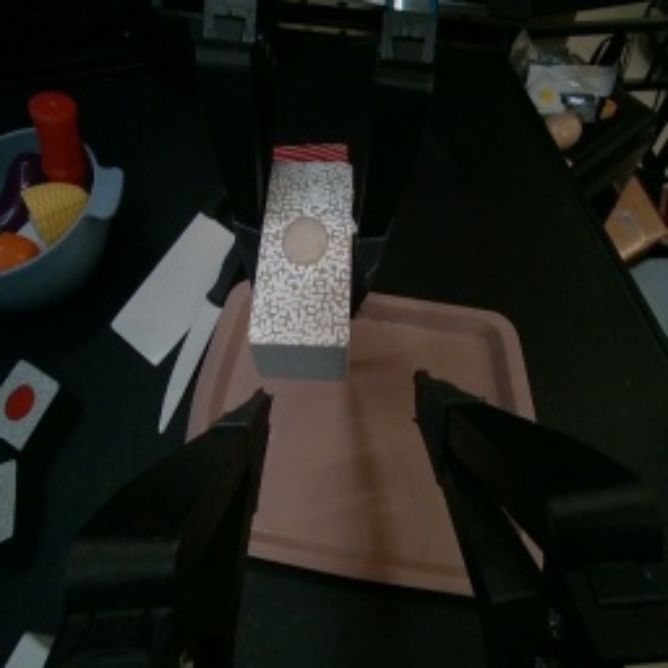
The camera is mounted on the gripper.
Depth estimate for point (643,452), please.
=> 29.2 centimetres
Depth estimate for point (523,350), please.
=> 32.5 centimetres
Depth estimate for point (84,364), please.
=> 31.4 centimetres
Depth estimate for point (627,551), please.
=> 7.2 centimetres
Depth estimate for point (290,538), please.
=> 26.4 centimetres
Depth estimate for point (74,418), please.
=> 29.5 centimetres
